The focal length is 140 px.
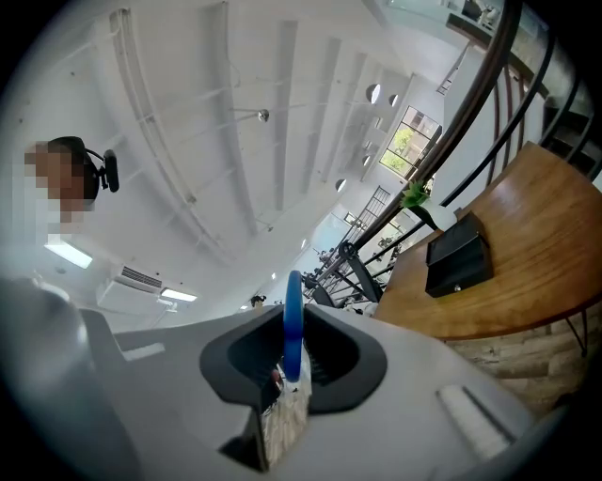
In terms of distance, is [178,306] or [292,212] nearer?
[178,306]

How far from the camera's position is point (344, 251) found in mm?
1238

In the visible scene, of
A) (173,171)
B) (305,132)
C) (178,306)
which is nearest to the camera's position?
(173,171)

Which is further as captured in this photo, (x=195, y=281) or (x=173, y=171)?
(x=195, y=281)

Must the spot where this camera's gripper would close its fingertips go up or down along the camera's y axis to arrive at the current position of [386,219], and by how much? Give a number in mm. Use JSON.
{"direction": "up", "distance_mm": 181}

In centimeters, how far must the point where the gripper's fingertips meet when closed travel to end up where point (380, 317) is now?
79.5

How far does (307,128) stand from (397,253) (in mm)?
6108

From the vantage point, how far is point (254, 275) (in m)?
5.151

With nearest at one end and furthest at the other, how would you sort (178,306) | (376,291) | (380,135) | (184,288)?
(376,291)
(178,306)
(184,288)
(380,135)

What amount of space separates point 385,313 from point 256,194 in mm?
4260

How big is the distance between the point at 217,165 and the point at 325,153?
14.760 feet

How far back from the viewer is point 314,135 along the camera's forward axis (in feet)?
14.060

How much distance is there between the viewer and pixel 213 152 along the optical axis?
224.0 cm

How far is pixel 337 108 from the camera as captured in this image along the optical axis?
3.772 metres

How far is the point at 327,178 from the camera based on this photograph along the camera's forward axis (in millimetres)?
6686

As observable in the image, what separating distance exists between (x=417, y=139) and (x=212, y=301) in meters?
10.899

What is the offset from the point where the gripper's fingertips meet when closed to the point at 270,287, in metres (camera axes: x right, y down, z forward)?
(-1.179, 2.168, 6.028)

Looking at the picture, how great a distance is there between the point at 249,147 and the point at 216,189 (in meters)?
1.219

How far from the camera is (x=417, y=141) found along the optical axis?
468.9 centimetres

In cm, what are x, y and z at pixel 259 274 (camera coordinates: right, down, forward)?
(-143.0, 141.7, 521.5)

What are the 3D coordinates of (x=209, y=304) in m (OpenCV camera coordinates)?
(-3.119, 2.409, 4.355)

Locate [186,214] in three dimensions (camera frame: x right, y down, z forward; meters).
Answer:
(-2.058, -0.425, 2.272)

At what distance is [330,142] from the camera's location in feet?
16.568

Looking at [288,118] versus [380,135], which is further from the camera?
[380,135]

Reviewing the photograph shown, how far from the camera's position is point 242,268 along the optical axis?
5088mm

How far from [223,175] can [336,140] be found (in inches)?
191.41

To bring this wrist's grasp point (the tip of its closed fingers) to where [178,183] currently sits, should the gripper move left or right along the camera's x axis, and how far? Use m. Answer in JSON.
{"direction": "left", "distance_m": 1.898}
